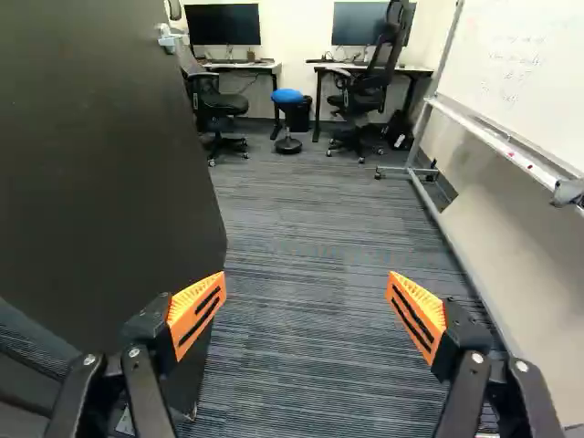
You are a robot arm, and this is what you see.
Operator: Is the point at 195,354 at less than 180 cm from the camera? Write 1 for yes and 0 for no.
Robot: 1
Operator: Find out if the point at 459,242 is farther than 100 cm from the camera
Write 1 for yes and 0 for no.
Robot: 1
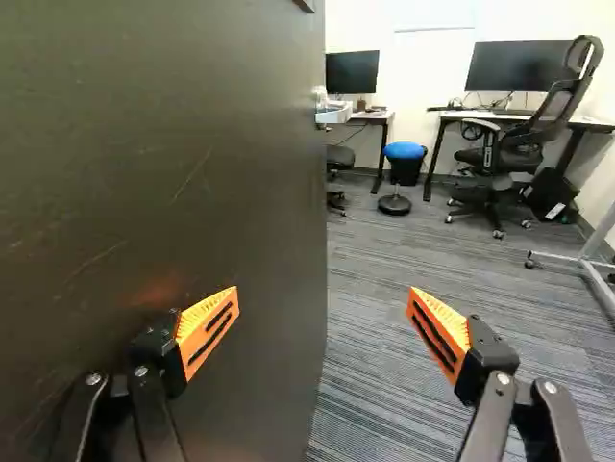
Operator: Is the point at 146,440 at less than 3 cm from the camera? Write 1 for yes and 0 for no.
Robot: 0
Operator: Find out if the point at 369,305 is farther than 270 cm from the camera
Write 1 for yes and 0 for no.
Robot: 0
